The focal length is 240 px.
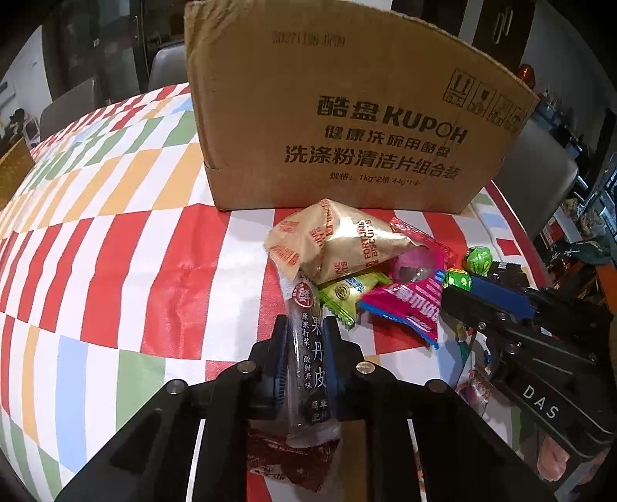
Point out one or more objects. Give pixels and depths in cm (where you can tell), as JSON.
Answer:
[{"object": "gold wrapper", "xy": [339, 243], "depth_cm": 11.0}, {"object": "clear-wrapped dark fruit-leather stick", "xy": [309, 359]}, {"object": "pink packet", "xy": [405, 305], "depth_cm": 11.8}, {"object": "cardboard box", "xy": [347, 116], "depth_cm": 11.1}, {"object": "bench", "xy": [116, 278], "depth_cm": 13.3}, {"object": "red packet", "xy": [285, 460], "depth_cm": 8.7}]

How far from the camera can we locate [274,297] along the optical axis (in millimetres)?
141

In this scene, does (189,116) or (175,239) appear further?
(189,116)

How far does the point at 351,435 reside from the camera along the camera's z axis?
0.10 meters

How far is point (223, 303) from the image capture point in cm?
13.5

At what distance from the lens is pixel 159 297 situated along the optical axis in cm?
13.1

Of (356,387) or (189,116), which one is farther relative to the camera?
(189,116)

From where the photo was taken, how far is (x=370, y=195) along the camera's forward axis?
17.2cm

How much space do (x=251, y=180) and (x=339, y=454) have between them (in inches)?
6.82

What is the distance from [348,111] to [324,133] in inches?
0.77

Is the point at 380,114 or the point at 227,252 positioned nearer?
the point at 380,114

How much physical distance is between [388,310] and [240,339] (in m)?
0.08

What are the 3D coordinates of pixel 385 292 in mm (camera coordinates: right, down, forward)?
(43, 16, 121)

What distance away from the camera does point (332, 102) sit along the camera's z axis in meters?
0.10

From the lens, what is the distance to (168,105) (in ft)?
0.99

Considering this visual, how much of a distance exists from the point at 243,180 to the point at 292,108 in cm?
6.0

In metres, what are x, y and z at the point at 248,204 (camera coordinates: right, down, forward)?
(-0.042, -0.043, 0.169)

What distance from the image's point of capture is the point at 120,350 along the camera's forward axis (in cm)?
10.8
